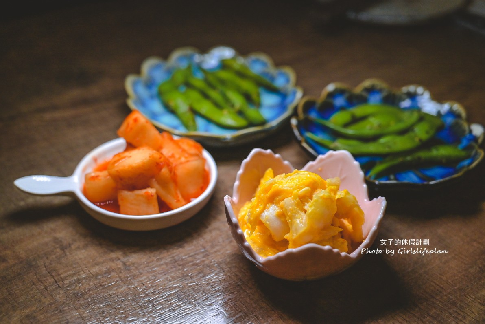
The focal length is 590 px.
Prompt: What's the 3D distance the white ceramic dish located at (111, 217) to the small side dish located at (136, 179)? (in mm) Reply in plain English.
Response: Somewhere around 29 millimeters.

Prompt: Which one's longer overall, the white ceramic dish located at (111, 217) or the blue scalloped plate located at (206, 128)? Reply in plain English.
Response: The blue scalloped plate, by longest dimension.

Prompt: Work out whether the small side dish located at (136, 179) or the blue scalloped plate located at (206, 128) is the more distant one. Reply in plain English.
Response: the blue scalloped plate

Prompt: how long the small side dish located at (136, 179) is? (in mm) Reply in plain English.
Response: Probably 135 millimeters.

